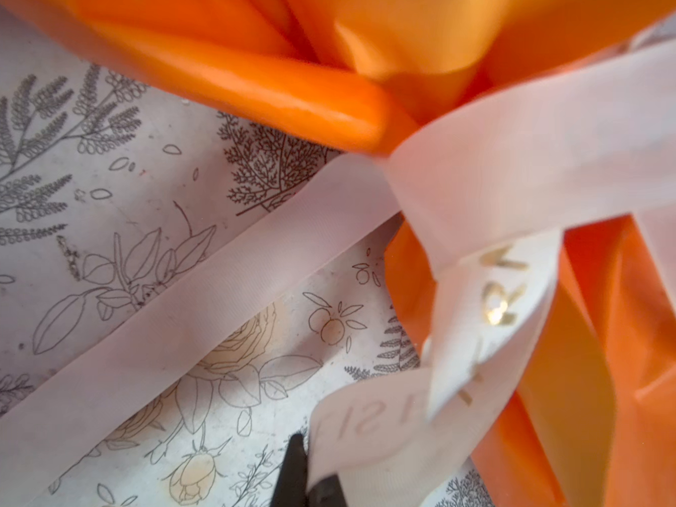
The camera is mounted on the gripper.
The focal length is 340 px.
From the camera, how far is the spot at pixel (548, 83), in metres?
0.055 metres
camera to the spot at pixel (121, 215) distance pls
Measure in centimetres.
10.0 centimetres
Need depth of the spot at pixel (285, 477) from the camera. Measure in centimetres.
7.5 centimetres
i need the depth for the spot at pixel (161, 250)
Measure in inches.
4.2 inches
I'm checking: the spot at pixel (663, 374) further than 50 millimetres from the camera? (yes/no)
yes
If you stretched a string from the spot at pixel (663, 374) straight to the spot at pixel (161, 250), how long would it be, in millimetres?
156 millimetres
